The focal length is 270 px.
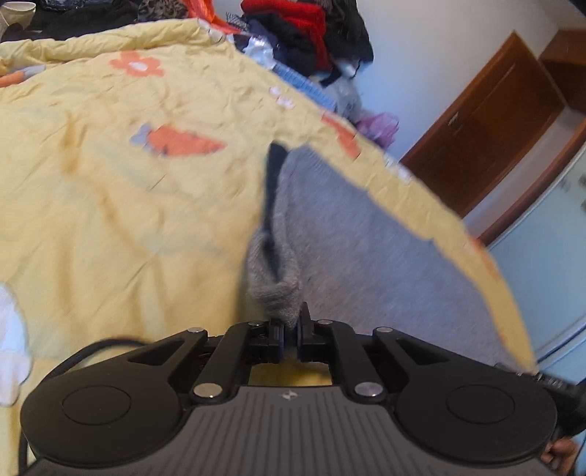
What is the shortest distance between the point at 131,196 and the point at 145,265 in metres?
0.06

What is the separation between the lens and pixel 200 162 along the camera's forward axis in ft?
0.75

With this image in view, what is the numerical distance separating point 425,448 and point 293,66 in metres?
1.66

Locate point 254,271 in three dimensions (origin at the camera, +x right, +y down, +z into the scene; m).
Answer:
(-0.021, 0.017, 0.165)

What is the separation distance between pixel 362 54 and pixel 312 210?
2.07 meters

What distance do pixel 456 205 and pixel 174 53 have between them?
2.70m

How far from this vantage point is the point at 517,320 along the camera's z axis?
55.3 cm

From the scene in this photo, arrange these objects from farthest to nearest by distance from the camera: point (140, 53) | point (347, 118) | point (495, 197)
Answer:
point (495, 197) → point (347, 118) → point (140, 53)

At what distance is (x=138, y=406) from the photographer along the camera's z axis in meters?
0.05

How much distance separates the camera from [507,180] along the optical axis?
6.463 feet

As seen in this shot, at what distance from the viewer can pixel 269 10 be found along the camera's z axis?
118.3 cm

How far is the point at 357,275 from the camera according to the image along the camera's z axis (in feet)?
0.81

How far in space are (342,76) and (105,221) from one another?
6.263 feet

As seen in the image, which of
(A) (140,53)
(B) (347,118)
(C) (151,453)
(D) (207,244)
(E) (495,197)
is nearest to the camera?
(C) (151,453)

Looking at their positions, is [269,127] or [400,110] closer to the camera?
[269,127]

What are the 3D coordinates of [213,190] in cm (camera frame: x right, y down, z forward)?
(-6.0, -4.2, 21.4)

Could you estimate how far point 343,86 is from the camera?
1.60 metres

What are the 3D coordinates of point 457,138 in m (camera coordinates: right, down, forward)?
(1.485, -0.924, 1.946)

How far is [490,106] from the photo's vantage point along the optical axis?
1.67 m

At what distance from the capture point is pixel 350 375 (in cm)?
6.5

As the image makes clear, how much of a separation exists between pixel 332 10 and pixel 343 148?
58.97 inches

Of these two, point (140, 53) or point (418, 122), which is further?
point (418, 122)

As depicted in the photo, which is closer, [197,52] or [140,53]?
[140,53]
